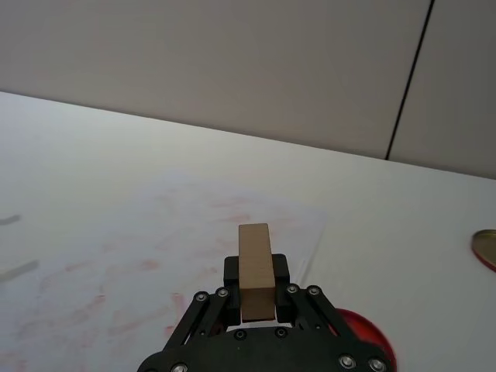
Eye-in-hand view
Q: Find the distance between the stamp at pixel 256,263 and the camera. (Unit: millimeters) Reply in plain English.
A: The estimated depth of the stamp at pixel 256,263 from the camera is 161 millimeters.
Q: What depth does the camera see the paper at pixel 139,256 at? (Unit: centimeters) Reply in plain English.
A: In camera coordinates, the paper at pixel 139,256 has a depth of 27.7 centimeters.
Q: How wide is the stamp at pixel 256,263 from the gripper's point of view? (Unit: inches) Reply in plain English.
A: The real width of the stamp at pixel 256,263 is roughly 0.7 inches.
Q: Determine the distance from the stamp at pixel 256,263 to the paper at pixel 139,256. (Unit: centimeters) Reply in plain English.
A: Taking depth into account, the stamp at pixel 256,263 and the paper at pixel 139,256 are 15.6 centimeters apart.
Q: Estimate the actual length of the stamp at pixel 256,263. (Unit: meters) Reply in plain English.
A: End to end, the stamp at pixel 256,263 spans about 0.051 meters.
